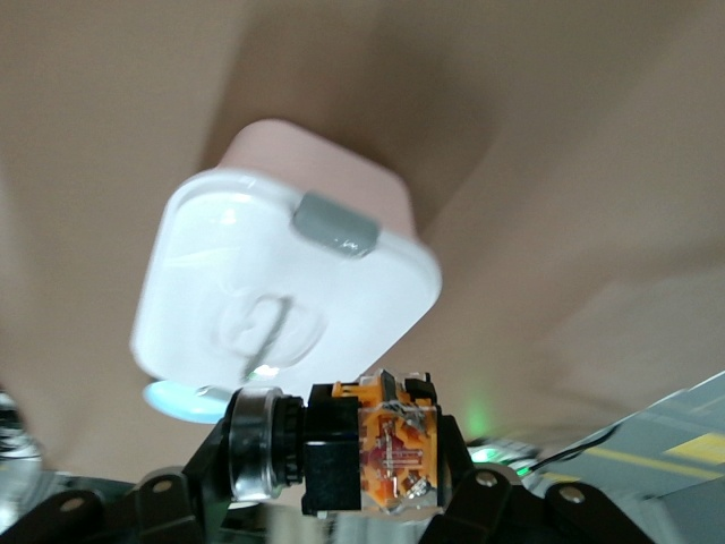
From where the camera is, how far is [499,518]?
0.315ft

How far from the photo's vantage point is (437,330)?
0.682 meters

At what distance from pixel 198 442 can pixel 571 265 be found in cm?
95.4

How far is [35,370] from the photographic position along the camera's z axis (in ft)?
2.753

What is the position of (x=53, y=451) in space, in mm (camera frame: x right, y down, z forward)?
(-843, 482, 1176)

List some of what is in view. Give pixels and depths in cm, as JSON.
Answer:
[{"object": "box", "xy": [273, 273], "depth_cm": 37.1}, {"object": "switch", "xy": [368, 448], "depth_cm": 13.2}]

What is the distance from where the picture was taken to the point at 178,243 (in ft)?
1.150

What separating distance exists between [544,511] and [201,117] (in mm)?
445

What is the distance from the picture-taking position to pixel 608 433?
941 millimetres

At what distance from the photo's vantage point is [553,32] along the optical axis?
0.364 m

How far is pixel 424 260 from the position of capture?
35.8 centimetres

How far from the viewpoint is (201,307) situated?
1.356 ft

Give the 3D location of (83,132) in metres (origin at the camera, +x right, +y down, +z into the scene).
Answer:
(-0.294, -0.148, 0.454)

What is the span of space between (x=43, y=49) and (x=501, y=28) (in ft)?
1.335

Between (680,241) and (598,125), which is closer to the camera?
(598,125)

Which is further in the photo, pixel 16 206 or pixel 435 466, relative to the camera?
pixel 16 206

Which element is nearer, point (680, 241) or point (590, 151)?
point (590, 151)

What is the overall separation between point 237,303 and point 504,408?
0.654m
